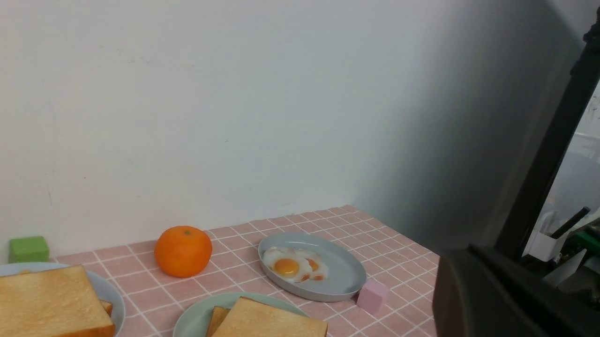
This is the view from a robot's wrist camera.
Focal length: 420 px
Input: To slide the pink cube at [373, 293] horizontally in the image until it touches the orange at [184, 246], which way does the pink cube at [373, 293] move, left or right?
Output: left
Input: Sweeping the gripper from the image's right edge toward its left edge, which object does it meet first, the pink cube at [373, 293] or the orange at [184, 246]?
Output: the pink cube
